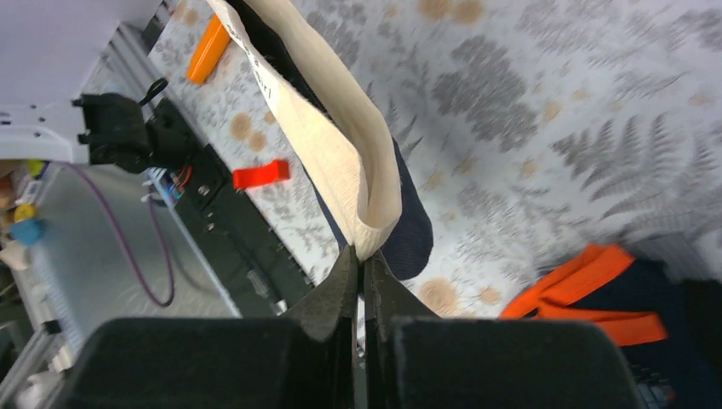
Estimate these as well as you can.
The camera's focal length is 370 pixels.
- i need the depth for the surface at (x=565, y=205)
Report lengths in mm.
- It's roughly 346mm from the lens.
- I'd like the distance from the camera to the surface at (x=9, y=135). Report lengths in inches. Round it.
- 15in or so.
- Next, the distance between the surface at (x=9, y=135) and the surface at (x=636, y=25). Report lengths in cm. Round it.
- Roughly 63cm in a straight line.
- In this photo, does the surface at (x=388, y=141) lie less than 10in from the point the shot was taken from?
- yep
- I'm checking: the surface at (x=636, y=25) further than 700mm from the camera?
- nope
